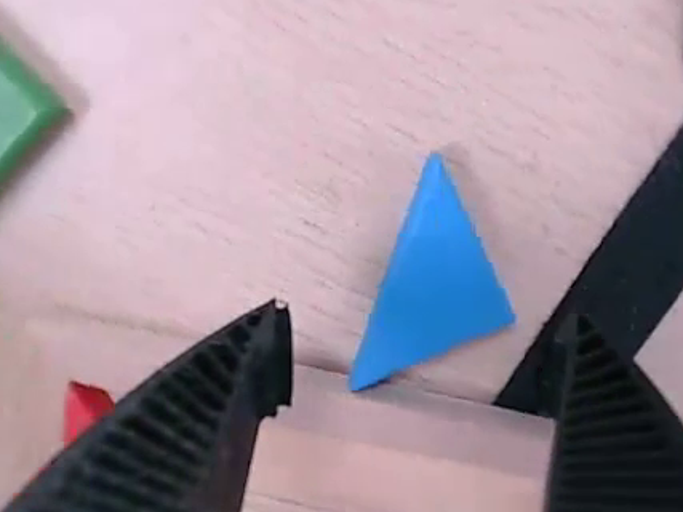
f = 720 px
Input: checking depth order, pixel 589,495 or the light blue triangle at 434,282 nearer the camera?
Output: pixel 589,495
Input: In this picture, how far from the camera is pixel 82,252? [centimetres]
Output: 14
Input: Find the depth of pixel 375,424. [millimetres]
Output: 146
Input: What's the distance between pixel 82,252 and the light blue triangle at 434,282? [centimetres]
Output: 7
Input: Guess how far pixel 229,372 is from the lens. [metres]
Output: 0.11
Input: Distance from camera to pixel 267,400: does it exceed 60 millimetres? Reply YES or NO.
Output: YES
